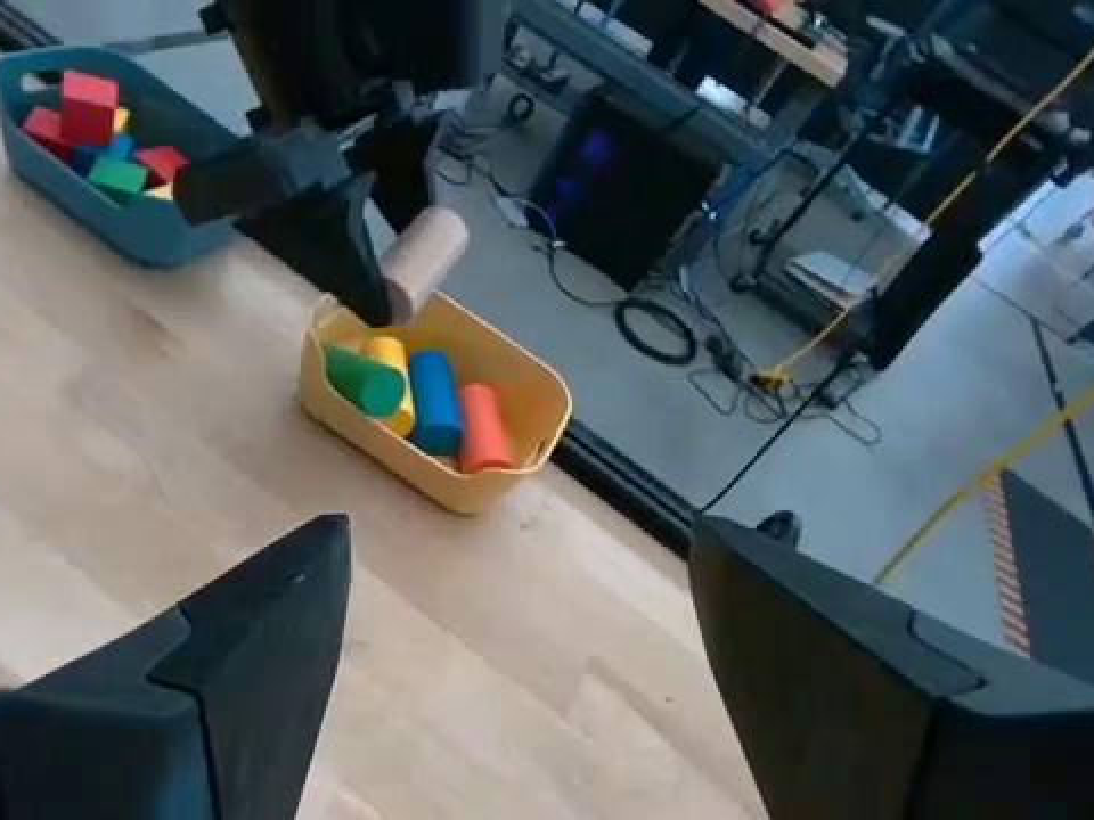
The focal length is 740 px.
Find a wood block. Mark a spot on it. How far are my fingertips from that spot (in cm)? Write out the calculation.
Where the fingertips would meet: at (526, 538), depth ≈ 10.9 cm
Wood block: at (90, 92), depth ≈ 44.5 cm
Ahead = object depth - fingertip depth = 44.5 - 10.9 = 33.6 cm
Right of the fingertips ≈ -23.2 cm
Down from the fingertips ≈ -21.2 cm
Total distance = √(ahead² + right² + down²) = √(33.6² + (-23.2)² + (-21.2)²) = 46.0 cm
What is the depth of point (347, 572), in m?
0.103
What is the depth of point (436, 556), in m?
0.410
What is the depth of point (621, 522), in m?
0.490
